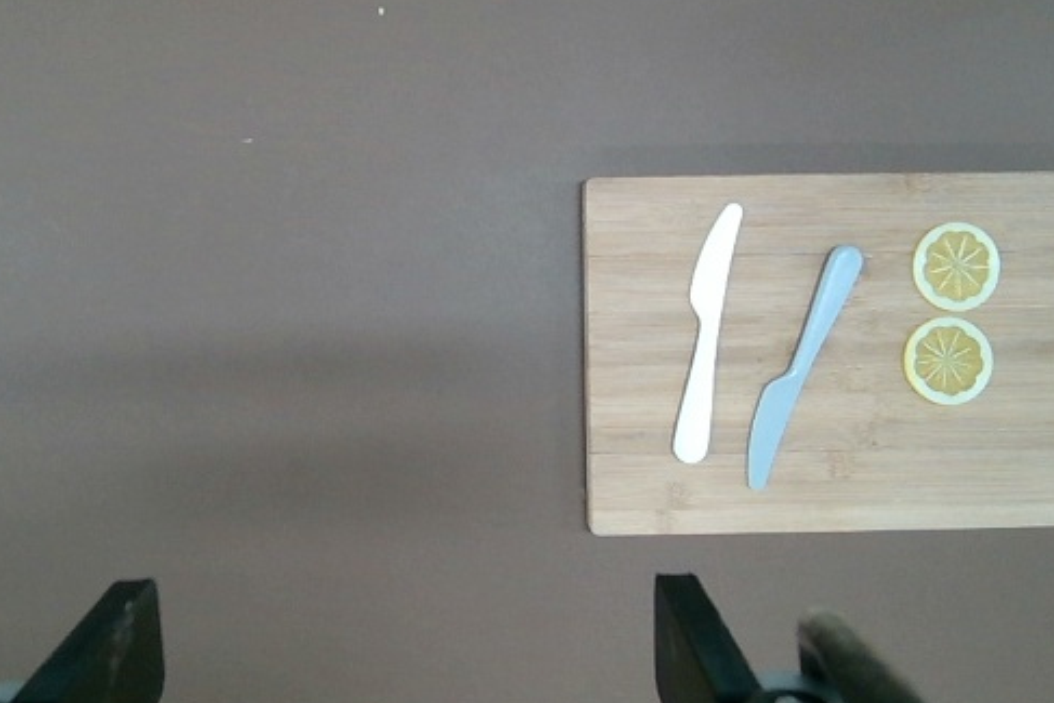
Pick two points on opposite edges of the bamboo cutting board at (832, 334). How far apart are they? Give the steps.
Physical span ~ 23.7 cm
Opposite edges: (830, 175), (836, 530)
Span in pixels = sqrt((836 - 830)**2 + (530 - 175)**2) = 355 px
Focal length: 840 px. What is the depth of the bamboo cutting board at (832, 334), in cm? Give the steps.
Depth = focal length * physical span / span in pixels = 840 * 23.7 / 355 = 56.1 cm
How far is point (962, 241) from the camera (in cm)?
55.5
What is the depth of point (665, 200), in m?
0.557
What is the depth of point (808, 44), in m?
0.572
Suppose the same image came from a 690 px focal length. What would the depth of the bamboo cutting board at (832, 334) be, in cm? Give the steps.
Depth = focal length * physical span / span in pixels = 690 * 23.7 / 355 = 46.1 cm
